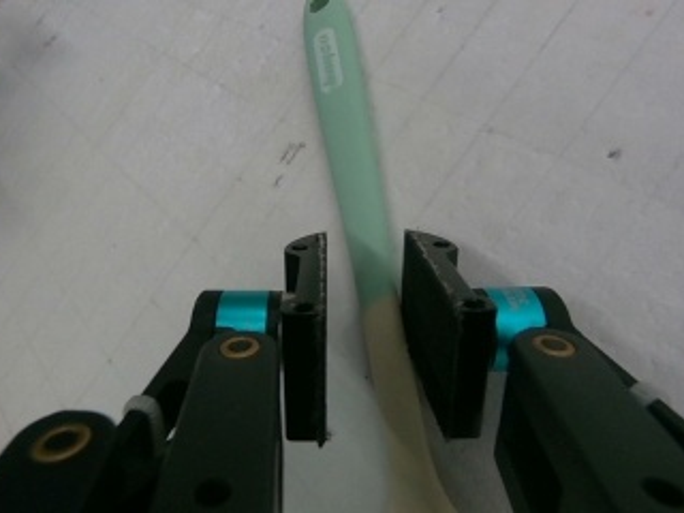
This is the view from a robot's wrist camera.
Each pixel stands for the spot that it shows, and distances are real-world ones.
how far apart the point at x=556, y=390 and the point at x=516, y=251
~5.3 centimeters
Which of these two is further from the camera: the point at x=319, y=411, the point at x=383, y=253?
the point at x=383, y=253
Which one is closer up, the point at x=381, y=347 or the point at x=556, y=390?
the point at x=556, y=390
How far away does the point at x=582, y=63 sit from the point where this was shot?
~10.9 centimeters
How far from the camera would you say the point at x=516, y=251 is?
~10.3 centimeters
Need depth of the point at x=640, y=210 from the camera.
~9.5 centimeters
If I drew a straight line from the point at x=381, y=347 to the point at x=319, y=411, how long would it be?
~2.1 centimeters
